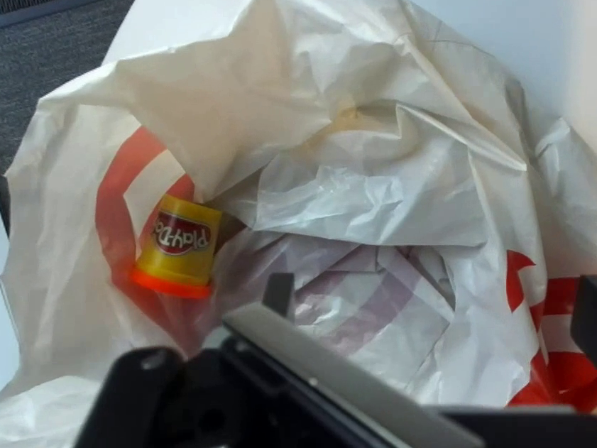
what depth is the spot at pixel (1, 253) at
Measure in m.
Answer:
I'd say 1.188 m.
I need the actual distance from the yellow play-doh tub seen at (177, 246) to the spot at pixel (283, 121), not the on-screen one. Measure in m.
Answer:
I get 0.098 m.
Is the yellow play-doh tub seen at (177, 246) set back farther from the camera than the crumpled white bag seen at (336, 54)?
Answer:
Yes
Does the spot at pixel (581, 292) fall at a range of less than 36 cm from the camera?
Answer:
Yes
